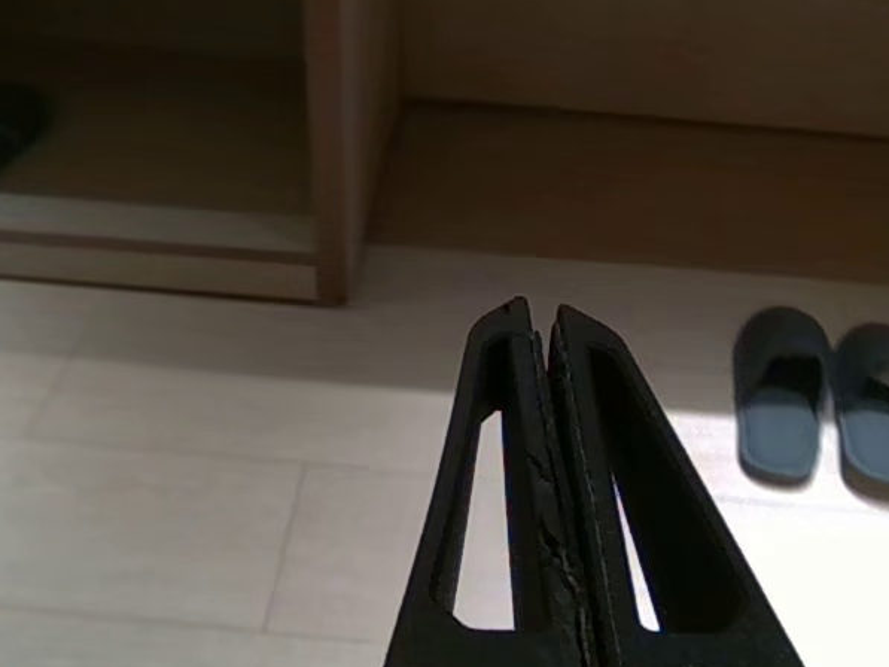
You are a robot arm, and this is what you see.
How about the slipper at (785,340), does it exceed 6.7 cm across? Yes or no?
yes
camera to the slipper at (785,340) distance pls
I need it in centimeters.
around 108.0 cm
